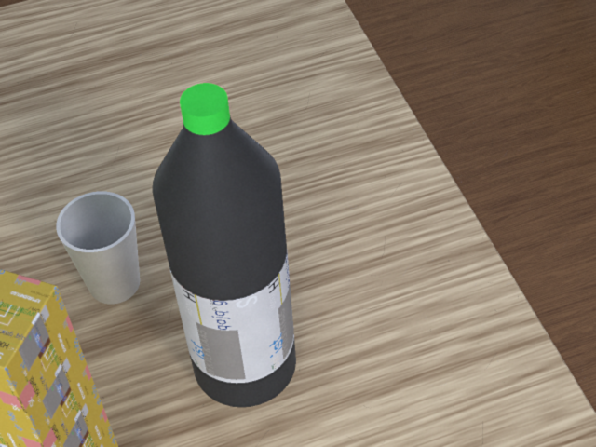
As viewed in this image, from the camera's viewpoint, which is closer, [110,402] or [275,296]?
[275,296]

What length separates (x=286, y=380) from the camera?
2.853 feet

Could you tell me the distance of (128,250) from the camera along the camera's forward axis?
34.92 inches

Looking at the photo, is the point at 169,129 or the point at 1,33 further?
the point at 1,33

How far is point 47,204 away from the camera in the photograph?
1.015m

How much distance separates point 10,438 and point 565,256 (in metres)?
1.464

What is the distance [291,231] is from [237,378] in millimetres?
195

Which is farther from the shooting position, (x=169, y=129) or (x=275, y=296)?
(x=169, y=129)

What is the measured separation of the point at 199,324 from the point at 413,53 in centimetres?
161.6

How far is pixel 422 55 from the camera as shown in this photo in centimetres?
229.4

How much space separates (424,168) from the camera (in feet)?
3.357

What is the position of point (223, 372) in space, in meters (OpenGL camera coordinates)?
(-0.058, -0.117, -0.824)

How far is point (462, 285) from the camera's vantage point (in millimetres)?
934

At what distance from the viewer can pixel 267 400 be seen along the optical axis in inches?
34.16

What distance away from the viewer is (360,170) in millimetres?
1025

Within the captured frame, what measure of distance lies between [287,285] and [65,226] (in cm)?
22.2

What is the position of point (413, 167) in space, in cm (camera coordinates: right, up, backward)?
(11.3, 5.5, -102.5)
